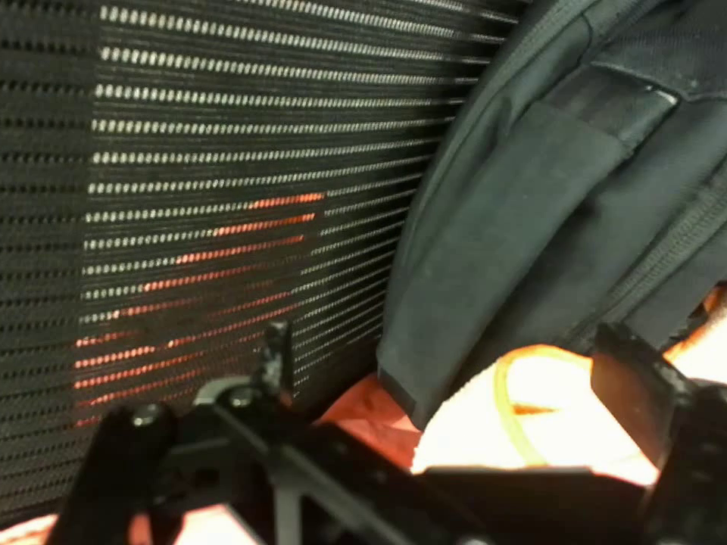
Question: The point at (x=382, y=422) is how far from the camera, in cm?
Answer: 33.8

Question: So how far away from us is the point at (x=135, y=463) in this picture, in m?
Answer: 0.093

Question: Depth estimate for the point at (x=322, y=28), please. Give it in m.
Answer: 0.200

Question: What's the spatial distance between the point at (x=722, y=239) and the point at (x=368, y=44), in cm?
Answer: 14.2

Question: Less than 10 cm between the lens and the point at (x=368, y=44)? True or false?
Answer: False

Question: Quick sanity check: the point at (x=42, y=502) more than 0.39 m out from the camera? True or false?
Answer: False

